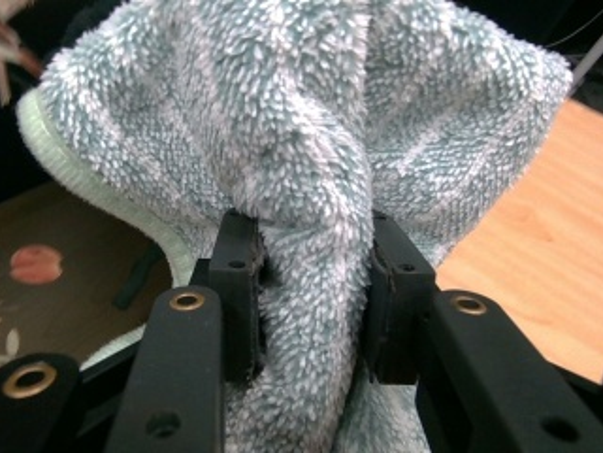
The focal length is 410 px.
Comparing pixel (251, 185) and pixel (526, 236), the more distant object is pixel (526, 236).
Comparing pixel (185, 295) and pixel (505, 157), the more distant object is pixel (505, 157).
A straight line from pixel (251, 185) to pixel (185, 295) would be 1.0 in long.
